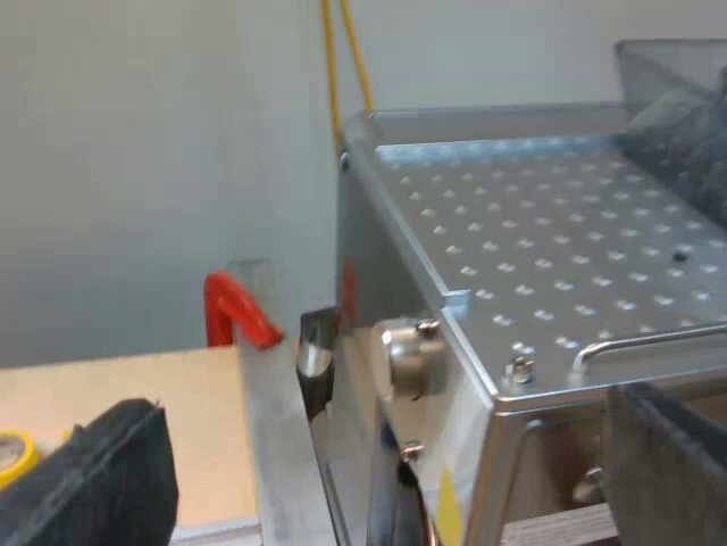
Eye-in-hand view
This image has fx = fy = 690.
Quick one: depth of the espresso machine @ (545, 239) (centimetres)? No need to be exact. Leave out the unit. 33
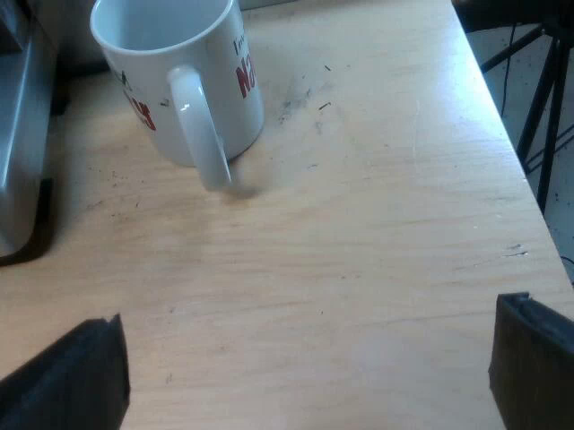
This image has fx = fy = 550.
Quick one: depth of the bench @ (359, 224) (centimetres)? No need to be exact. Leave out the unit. 32
